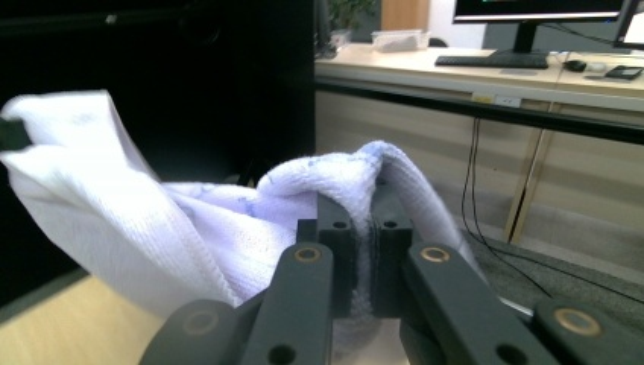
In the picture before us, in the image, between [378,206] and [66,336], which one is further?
[66,336]

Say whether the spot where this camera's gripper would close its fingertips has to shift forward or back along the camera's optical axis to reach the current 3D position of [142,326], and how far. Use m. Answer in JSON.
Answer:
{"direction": "forward", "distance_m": 0.379}

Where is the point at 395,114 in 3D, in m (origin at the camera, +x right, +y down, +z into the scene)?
(0.351, -0.318, 1.563)

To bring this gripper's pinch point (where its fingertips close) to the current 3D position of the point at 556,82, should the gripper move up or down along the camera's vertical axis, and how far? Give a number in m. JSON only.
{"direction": "up", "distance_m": 0.346}

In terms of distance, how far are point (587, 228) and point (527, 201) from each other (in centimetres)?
41.5

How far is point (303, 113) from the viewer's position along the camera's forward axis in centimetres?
143.2

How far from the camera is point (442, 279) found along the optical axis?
6.5cm

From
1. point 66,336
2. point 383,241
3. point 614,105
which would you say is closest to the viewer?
point 383,241

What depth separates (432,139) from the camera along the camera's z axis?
1512mm

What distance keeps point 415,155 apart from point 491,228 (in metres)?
0.509

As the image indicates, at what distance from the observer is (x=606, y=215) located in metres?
1.239

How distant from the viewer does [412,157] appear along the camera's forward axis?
162.0 centimetres

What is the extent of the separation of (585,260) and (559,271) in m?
0.146

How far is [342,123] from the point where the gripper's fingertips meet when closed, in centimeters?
170.0

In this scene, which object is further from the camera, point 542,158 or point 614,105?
point 542,158

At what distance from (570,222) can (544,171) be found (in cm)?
47.1

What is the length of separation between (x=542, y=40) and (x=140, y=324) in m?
1.809

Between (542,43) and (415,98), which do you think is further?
(542,43)

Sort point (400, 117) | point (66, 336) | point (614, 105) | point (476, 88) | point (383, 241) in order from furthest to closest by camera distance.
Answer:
point (400, 117) → point (476, 88) → point (614, 105) → point (66, 336) → point (383, 241)

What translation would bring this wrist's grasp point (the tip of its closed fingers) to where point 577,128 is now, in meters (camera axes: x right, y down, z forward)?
(0.639, -0.142, 0.715)

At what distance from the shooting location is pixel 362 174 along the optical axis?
0.318ft

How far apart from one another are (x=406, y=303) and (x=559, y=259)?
1.684 metres

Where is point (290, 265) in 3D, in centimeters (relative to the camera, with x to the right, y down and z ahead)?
(-0.6, 1.8, 7.0)

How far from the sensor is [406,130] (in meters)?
1.567

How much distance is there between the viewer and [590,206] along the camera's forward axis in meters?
1.256

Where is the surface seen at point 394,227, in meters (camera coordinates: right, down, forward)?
(0.017, 0.011, 0.079)

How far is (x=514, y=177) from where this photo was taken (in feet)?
4.501
